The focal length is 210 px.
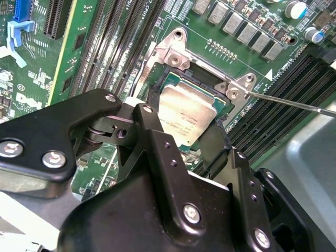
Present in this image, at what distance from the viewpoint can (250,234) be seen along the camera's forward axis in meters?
0.067

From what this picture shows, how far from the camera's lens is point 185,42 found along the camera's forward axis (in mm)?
128

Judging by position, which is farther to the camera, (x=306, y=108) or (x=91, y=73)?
(x=91, y=73)

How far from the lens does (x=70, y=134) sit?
0.074 metres

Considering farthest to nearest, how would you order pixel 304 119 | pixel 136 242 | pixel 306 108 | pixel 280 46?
pixel 304 119 → pixel 280 46 → pixel 306 108 → pixel 136 242

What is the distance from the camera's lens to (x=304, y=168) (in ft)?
0.494

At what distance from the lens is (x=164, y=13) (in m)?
0.119

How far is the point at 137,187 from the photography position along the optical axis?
0.068 m

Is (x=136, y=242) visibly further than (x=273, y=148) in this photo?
No

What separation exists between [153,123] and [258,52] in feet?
0.261

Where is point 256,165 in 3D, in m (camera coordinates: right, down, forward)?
(0.080, 0.037, 0.185)

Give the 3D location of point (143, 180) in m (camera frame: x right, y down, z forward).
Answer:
(-0.008, 0.019, 0.072)

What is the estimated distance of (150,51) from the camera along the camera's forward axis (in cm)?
13.2

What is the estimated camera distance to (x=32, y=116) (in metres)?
0.071

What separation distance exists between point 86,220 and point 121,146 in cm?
6.1

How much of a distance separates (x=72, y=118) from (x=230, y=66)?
0.103 metres

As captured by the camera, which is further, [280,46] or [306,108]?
[280,46]

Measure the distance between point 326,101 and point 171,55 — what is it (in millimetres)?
116

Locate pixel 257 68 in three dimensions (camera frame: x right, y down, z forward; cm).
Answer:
(5.9, -3.7, 13.6)

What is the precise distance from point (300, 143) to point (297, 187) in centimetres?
3.6

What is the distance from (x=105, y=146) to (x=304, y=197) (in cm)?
15.6

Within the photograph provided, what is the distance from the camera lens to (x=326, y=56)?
0.369 feet

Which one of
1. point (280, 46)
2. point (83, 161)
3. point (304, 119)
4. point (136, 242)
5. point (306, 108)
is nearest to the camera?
point (136, 242)
